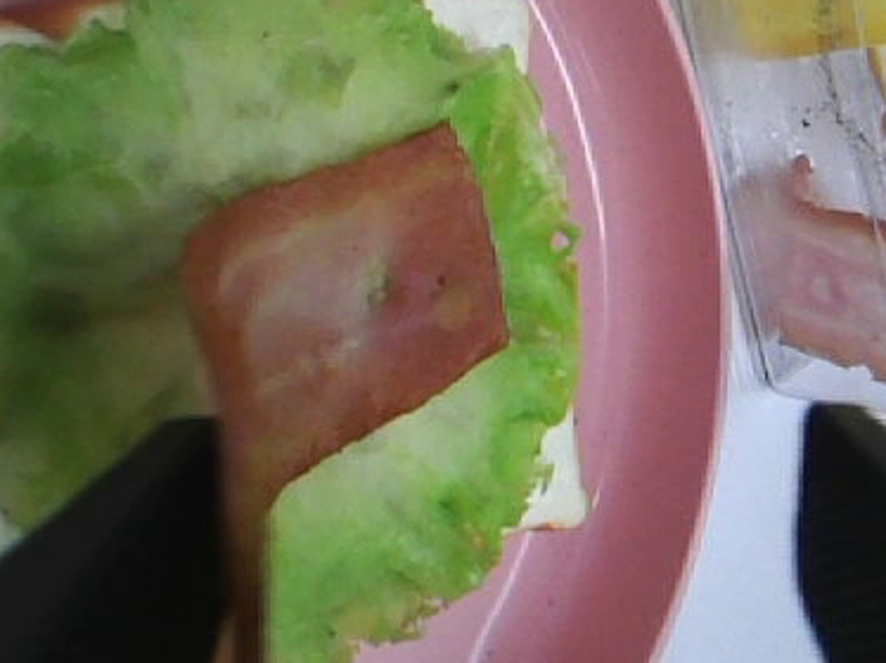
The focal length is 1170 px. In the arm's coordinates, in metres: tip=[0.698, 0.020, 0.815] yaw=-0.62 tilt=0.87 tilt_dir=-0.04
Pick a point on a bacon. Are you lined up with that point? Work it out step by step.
Bacon: pixel (358, 297)
Spot straight below the gripper: (174, 426)
Error right in the image: about 0.025 m
Error up in the image: about 0.018 m
Image right, in the arm's axes = (cos(yaw), sin(yaw)) = (cos(-0.62), sin(-0.62)) = (0.814, -0.581)
Image up, in the arm's axes = (-sin(yaw), cos(yaw)) = (0.581, 0.814)
Move = error right * image right + error up * image up = 0.025 * (0.814, -0.581) + 0.018 * (0.581, 0.814) = (0.031, 0.000) m
Goal = tip + move = (0.698, 0.020) + (0.031, 0.000) = (0.729, 0.020) m
Length of the move = sqrt(0.031^2 + 0.000^2) = 0.031 m
Lined up (within 0.02 m)? 0.031 >= 0.02, so no
